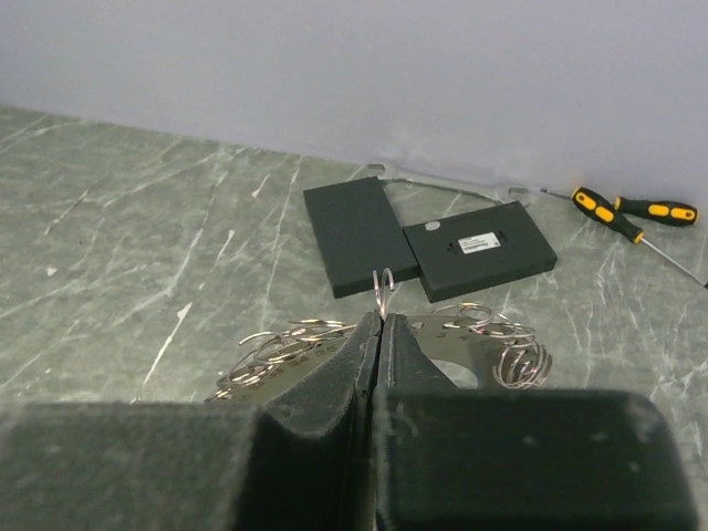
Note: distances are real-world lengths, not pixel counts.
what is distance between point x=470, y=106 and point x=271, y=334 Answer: 0.360 meters
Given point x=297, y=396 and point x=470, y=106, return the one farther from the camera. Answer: Point x=470, y=106, it's more distant.
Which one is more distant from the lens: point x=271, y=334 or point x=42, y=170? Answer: Farther: point x=42, y=170
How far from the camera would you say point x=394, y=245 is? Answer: Roughly 0.561 meters from the viewpoint.
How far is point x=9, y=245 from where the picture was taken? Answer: It's 0.628 meters away.
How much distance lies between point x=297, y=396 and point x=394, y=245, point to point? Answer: 0.482 meters
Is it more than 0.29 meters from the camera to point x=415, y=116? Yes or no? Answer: yes
